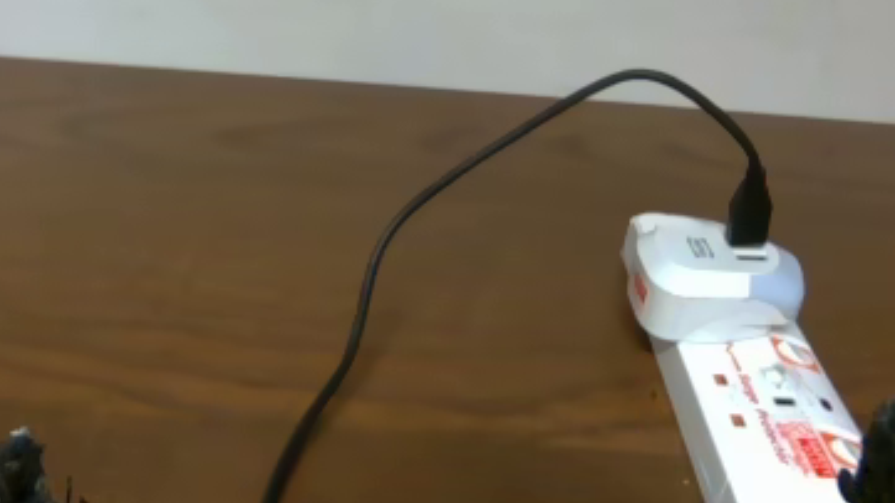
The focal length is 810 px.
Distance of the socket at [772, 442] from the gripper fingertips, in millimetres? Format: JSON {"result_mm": 246}
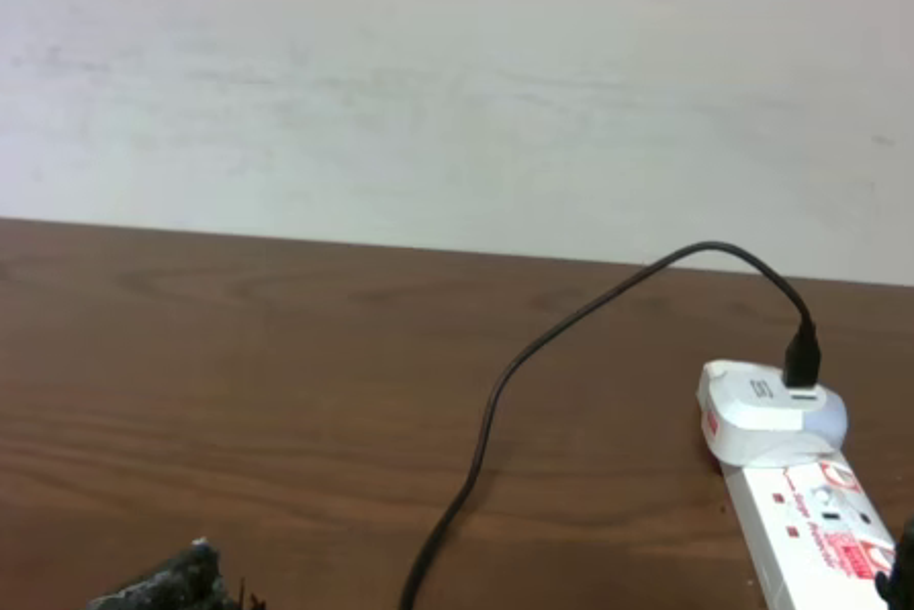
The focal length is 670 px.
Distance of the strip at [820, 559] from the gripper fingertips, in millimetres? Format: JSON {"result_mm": 240}
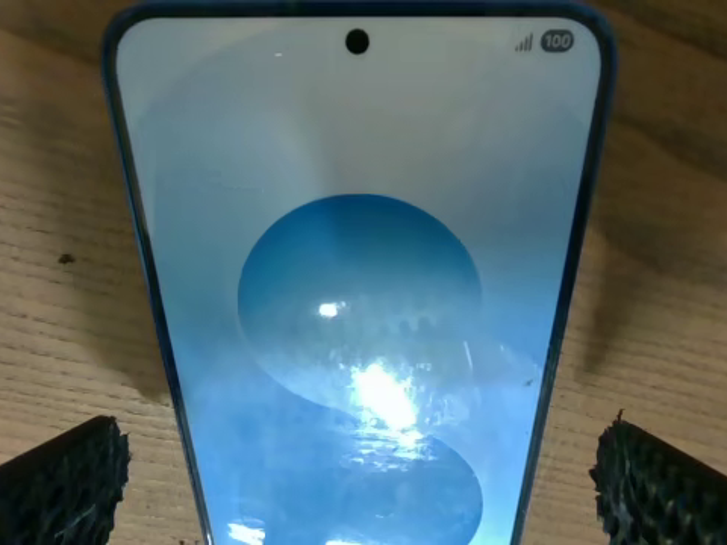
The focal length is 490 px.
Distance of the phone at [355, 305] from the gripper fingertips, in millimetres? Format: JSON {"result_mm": 29}
